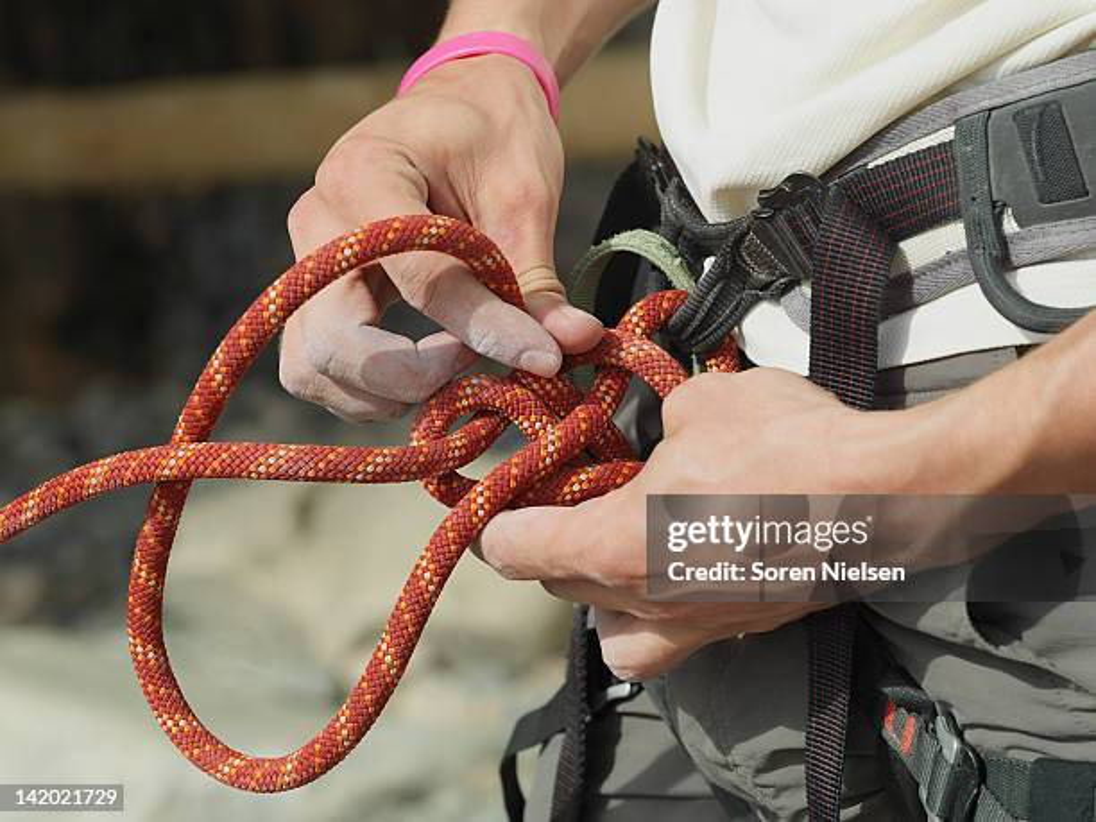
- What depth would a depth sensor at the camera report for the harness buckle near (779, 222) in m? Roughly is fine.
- 0.79 m
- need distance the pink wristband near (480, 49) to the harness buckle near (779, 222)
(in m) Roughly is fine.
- 0.20 m
